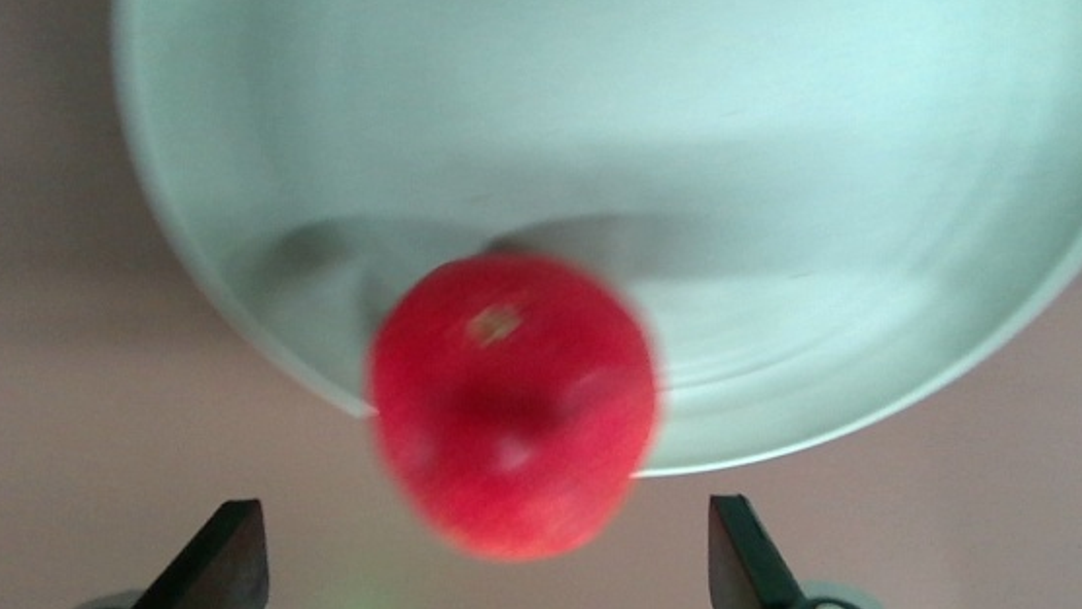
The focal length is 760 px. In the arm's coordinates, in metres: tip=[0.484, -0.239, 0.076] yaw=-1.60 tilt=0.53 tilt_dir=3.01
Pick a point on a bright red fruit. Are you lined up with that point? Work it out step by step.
Bright red fruit: at (516, 405)
Going straight down, the gripper lands at: (490, 494)
Error right in the image: about 0.005 m
Error up in the image: about 0.018 m
Image right, in the arm's axes = (cos(yaw), sin(yaw)) = (cos(-1.60), sin(-1.60)) = (-0.029, -1.000)
Image up, in the arm's axes = (-sin(yaw), cos(yaw)) = (1.000, -0.029)
Move = error right * image right + error up * image up = 0.005 * (-0.029, -1.000) + 0.018 * (1.000, -0.029) = (0.018, -0.006) m
New position = tip + move = (0.484, -0.239) + (0.018, -0.006) = (0.502, -0.245) m
Length of the move = sqrt(0.018^2 + (-0.006)^2) = 0.019 m
Lined up (within 0.02 m)? 0.019 < 0.02, so yes
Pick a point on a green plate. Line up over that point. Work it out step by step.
Green plate: at (689, 63)
Going straight down, the gripper lands at: (490, 494)
Error right in the image: about 0.044 m
Error up in the image: about 0.071 m
Image right, in the arm's axes = (cos(yaw), sin(yaw)) = (cos(-1.60), sin(-1.60)) = (-0.029, -1.000)
Image up, in the arm's axes = (-sin(yaw), cos(yaw)) = (1.000, -0.029)
Move = error right * image right + error up * image up = 0.044 * (-0.029, -1.000) + 0.071 * (1.000, -0.029) = (0.070, -0.046) m
New position = tip + move = (0.484, -0.239) + (0.070, -0.046) = (0.554, -0.285) m
Length of the move = sqrt(0.070^2 + (-0.046)^2) = 0.084 m
Lined up before moving (within 0.02 m)? 0.084 >= 0.02, so no
